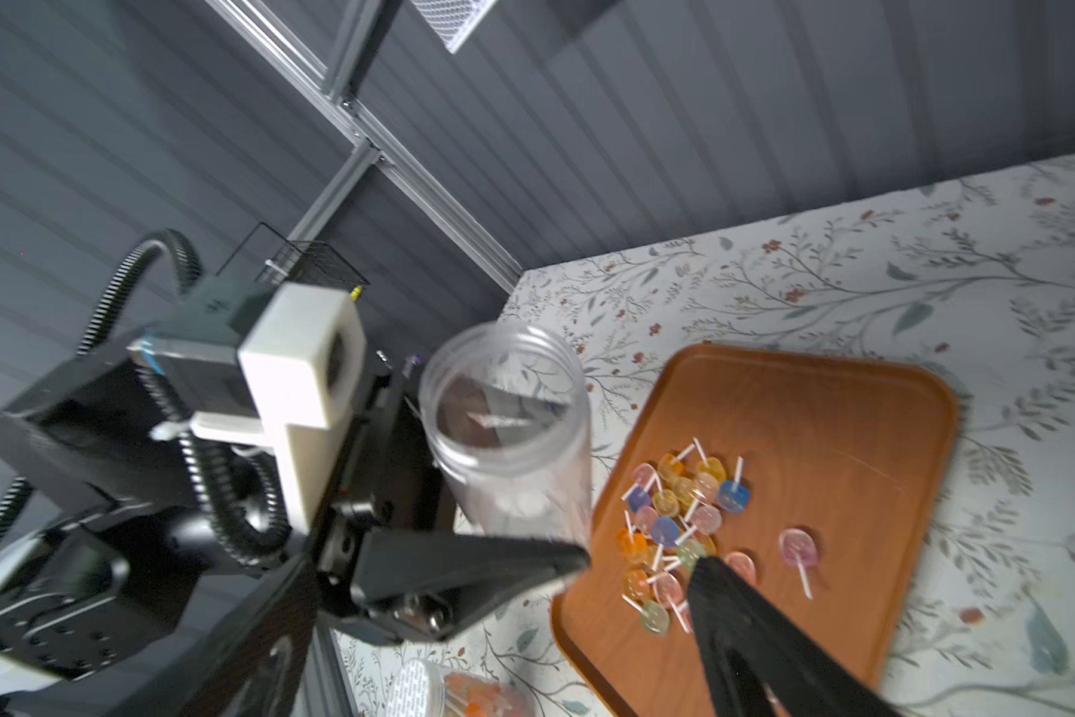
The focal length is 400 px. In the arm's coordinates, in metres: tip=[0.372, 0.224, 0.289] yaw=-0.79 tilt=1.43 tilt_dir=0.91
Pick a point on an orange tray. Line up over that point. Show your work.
Orange tray: at (823, 422)
Where the gripper would land: below the image
Offset right in the image ≈ 0.091 m
Offset up in the image ≈ 0.170 m
Image right, in the arm's axes = (cos(yaw), sin(yaw)) = (cos(-0.79), sin(-0.79)) = (0.704, -0.710)
Image up, in the arm's axes = (-sin(yaw), cos(yaw)) = (0.710, 0.704)
Move = offset right * image right + offset up * image up = 0.091 * (0.704, -0.710) + 0.170 * (0.710, 0.704) = (0.185, 0.055) m
New position = tip + move = (0.372, 0.224) + (0.185, 0.055) = (0.557, 0.279) m
Distance to move = sqrt(0.185^2 + 0.055^2) = 0.193 m
Already lined up (within 0.02 m)? 0.193 >= 0.02, so no
